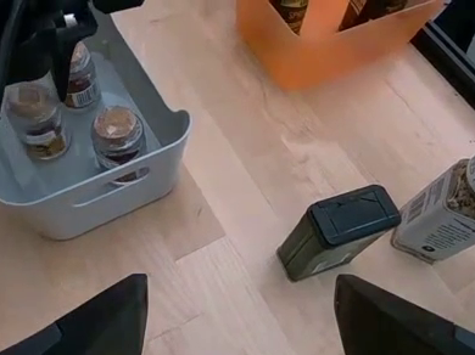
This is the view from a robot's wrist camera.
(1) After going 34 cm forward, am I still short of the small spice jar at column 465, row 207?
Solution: No.
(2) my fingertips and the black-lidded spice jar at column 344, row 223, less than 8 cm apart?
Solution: No.
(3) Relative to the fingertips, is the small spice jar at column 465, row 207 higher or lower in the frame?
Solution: Higher.
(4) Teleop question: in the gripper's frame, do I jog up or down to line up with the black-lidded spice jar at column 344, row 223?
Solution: down
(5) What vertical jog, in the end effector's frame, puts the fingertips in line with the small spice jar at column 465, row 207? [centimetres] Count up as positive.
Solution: -2.7
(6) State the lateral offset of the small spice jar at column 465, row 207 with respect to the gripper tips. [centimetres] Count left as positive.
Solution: -16.2
